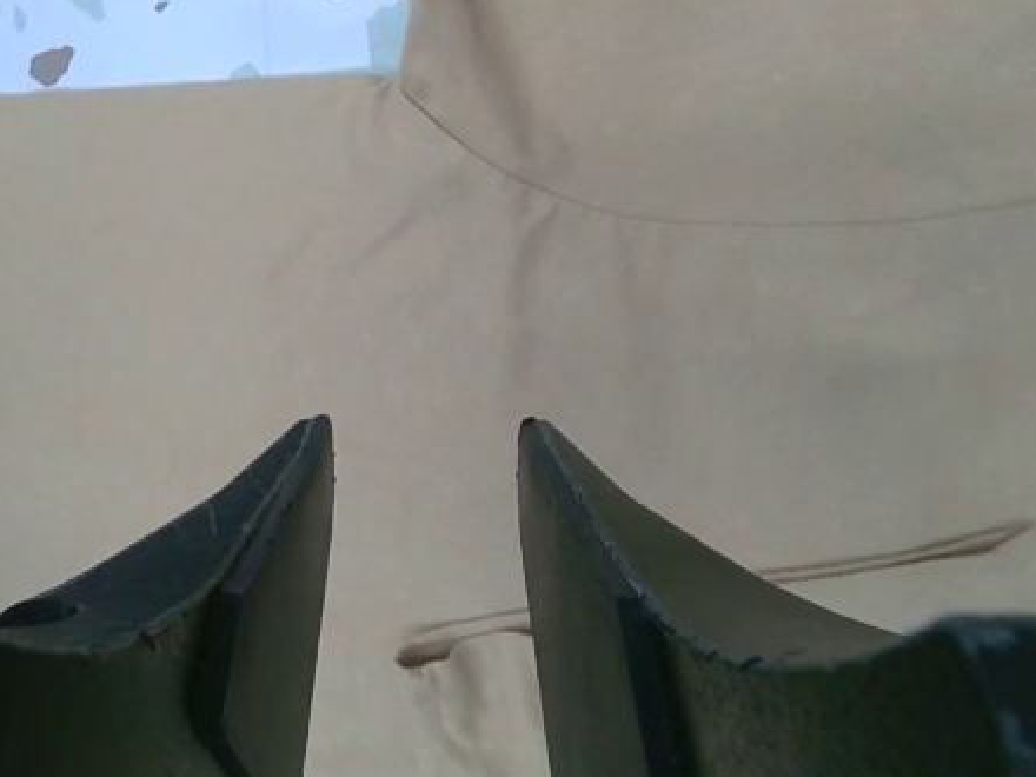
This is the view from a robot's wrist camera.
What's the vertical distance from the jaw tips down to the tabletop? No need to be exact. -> 11 cm
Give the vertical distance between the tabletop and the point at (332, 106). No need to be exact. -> 0 cm
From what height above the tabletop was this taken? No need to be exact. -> 25 cm
